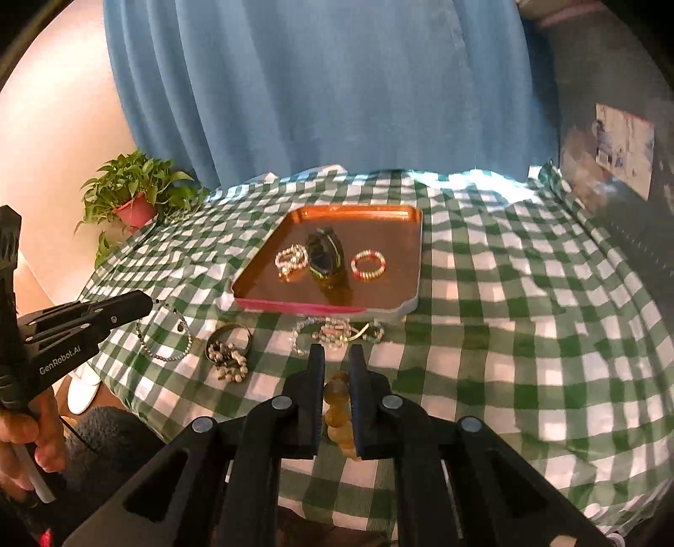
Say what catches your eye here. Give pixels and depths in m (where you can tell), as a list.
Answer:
- checked tablecloth (527, 337): 0.214 m
- clear crystal bracelet (333, 330)
- potted plant (135, 198)
- wooden bead bracelet (337, 404)

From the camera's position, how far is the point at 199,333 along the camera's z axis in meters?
0.319

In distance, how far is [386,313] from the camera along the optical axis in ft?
0.859

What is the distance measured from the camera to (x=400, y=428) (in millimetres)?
61

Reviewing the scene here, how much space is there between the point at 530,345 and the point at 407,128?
480 mm

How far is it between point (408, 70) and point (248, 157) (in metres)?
0.524

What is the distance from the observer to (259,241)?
461mm

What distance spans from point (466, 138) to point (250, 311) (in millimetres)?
531

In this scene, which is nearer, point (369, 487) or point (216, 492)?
point (216, 492)

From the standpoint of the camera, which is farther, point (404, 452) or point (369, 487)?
point (369, 487)

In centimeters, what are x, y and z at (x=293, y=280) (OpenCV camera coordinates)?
(-5.9, -0.7, 36.4)

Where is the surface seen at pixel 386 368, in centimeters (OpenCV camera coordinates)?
(4.8, 7.9, 23.3)

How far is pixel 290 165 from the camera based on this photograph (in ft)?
2.113

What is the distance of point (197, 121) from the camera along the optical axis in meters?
0.590

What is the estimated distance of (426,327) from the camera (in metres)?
0.245

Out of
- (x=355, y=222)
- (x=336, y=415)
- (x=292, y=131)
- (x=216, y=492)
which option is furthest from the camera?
(x=292, y=131)

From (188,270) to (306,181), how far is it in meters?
0.376

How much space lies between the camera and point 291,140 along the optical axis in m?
0.600
